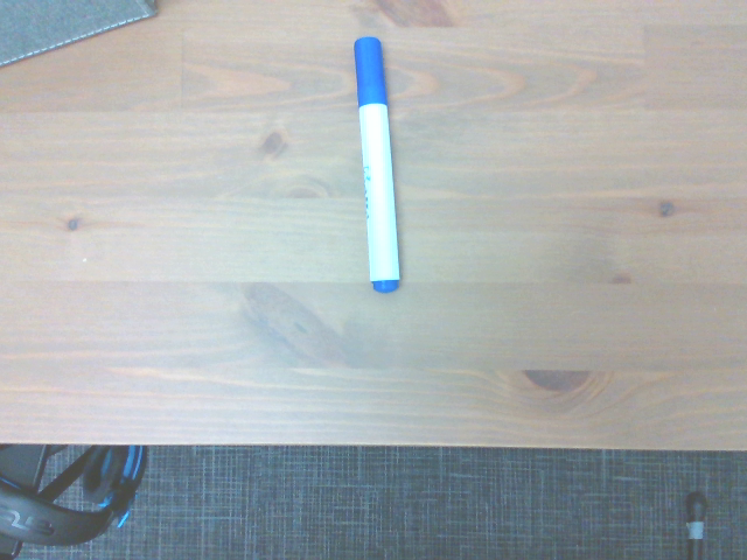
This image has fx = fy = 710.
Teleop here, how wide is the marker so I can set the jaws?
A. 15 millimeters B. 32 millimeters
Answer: A.
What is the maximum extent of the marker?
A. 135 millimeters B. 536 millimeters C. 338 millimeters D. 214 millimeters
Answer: A.
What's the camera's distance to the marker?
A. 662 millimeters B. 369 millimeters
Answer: B.
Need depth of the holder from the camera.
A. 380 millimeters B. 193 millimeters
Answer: A.
